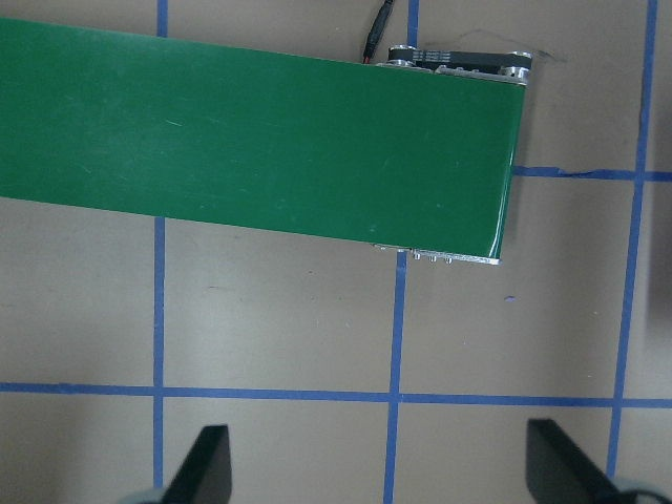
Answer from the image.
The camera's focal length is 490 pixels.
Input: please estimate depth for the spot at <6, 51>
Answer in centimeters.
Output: It's roughly 40.3 centimeters from the lens.
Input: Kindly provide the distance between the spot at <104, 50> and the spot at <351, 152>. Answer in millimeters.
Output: It comes to 223 millimeters.
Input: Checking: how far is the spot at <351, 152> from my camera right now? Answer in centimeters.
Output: 41.6 centimeters, roughly.
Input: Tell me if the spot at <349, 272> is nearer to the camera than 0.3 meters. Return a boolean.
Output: false
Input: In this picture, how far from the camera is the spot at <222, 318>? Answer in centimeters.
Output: Approximately 49.7 centimeters.
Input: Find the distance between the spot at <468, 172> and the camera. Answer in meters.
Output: I'd say 0.420 meters.
